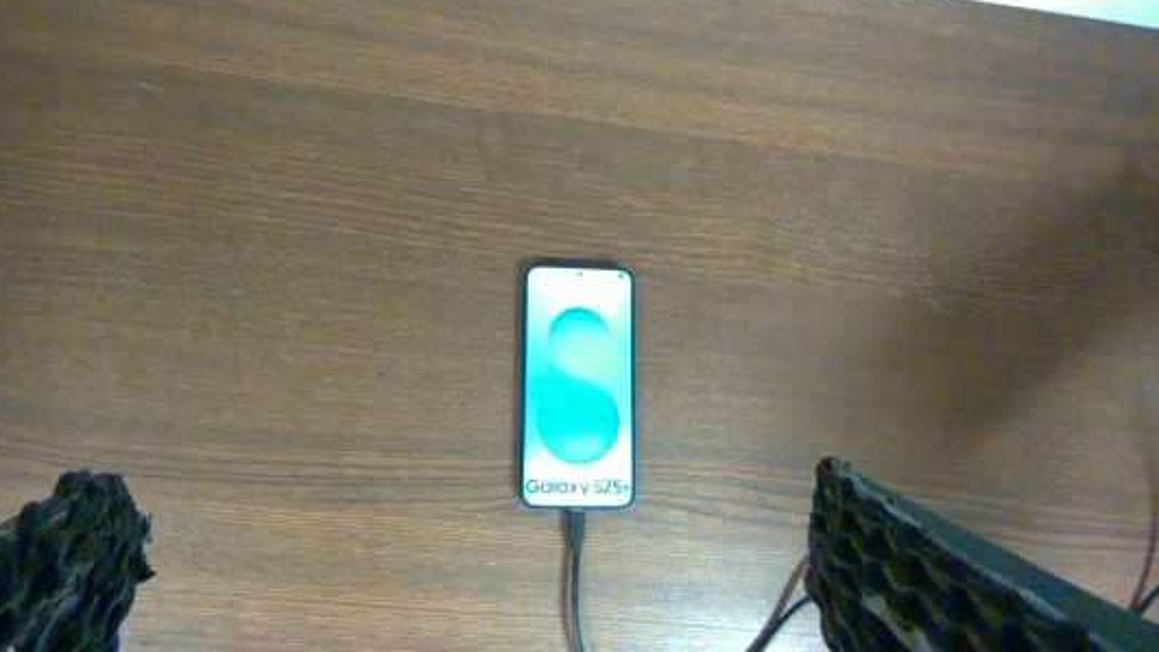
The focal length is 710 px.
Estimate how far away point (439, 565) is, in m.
0.45
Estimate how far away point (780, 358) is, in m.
0.50
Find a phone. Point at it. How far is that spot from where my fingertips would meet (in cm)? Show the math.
Where the fingertips would meet: at (472, 511), depth ≈ 9.5 cm
Phone: at (577, 295), depth ≈ 48.3 cm
Forward = object depth − fingertip depth = 48.3 − 9.5 = 38.8 cm
Right of the fingertips ≈ 6.7 cm
Down from the fingertips ≈ -1.0 cm
Straight-line distance = √(forward² + right² + down²) = √(38.8² + 6.7² + (-1.0)²) = 39.4 cm
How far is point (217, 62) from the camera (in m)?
0.49
